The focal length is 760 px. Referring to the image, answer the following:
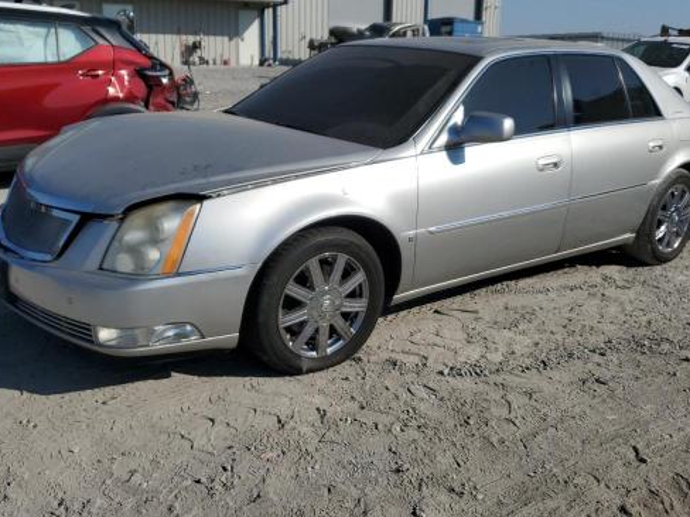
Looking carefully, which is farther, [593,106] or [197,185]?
[593,106]

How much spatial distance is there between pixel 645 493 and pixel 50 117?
579 centimetres

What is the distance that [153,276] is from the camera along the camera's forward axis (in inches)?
120

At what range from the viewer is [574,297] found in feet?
15.7

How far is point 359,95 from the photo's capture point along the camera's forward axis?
4.26m

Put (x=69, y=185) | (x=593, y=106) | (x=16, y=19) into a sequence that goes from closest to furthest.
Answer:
(x=69, y=185)
(x=593, y=106)
(x=16, y=19)

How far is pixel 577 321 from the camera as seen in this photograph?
4406 mm

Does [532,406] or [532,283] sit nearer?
[532,406]

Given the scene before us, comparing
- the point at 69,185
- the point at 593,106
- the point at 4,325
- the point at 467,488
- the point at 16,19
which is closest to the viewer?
the point at 467,488

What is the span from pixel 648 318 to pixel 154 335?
2925 millimetres

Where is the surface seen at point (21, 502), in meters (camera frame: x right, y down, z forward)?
(-1.10, 0.83, 2.63)

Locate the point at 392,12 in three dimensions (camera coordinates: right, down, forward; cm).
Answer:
(233, -1212, 3677)

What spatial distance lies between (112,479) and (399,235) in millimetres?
1708

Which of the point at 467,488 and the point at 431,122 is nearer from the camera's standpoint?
the point at 467,488

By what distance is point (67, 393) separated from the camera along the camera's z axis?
3335 millimetres

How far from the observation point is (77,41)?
6890mm

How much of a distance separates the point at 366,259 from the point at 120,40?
475cm

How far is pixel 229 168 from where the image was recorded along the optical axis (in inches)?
131

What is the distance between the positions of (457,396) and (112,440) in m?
1.49

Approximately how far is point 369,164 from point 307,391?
1.10m

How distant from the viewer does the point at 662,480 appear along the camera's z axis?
114 inches

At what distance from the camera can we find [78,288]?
3057 mm

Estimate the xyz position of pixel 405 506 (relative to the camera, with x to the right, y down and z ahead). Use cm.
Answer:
(21, 86, 267)
